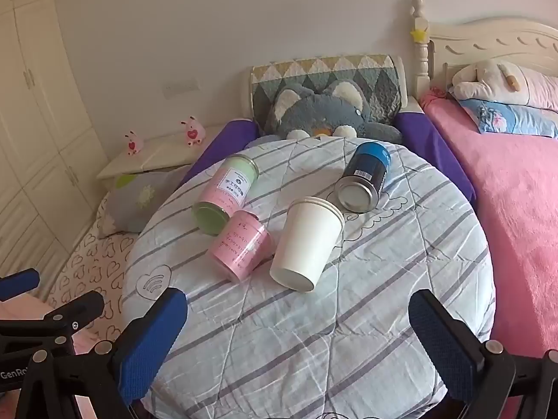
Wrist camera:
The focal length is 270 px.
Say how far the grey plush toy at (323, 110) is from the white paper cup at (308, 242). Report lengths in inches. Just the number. 32.3
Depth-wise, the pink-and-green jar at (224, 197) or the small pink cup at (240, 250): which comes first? small pink cup
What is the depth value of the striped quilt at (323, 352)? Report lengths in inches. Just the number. 9.3
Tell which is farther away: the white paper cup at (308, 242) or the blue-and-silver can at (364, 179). blue-and-silver can
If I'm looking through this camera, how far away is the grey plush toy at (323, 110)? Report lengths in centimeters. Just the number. 97.3
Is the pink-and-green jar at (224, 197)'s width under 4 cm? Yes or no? no
